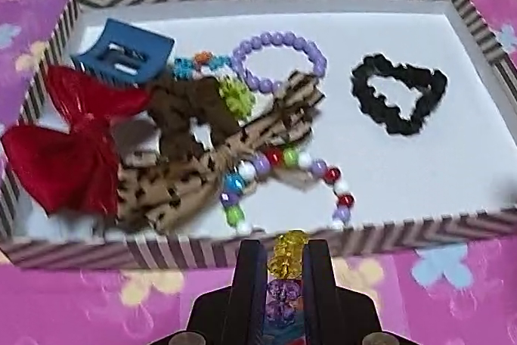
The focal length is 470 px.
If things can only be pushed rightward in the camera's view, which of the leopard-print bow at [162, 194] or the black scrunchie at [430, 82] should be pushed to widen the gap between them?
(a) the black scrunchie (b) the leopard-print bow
(a)

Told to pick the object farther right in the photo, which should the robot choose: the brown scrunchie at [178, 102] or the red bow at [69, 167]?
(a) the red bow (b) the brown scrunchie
(b)

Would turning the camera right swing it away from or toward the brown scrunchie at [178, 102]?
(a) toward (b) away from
(b)

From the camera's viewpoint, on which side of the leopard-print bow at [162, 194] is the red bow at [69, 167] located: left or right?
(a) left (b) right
(a)

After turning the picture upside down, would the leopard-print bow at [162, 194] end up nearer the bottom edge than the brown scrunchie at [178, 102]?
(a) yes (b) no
(b)

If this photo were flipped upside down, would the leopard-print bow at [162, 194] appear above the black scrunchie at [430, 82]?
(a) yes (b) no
(a)

